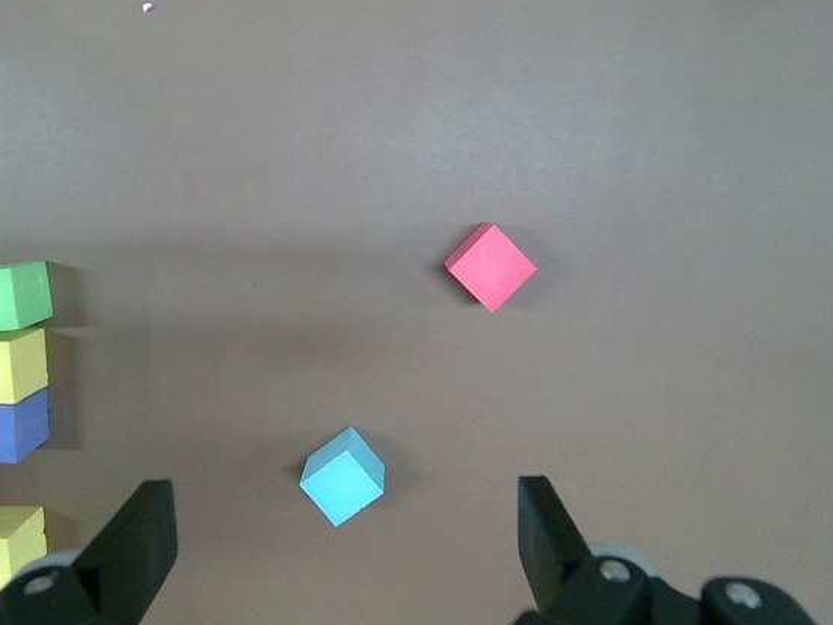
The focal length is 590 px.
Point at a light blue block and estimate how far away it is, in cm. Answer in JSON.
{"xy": [344, 473], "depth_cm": 57.1}
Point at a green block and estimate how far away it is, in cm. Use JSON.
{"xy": [2, 296], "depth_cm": 54.2}
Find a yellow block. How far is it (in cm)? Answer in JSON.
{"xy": [2, 541], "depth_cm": 57.9}
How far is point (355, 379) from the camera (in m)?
0.619
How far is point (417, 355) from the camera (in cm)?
61.6
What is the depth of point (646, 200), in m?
0.594
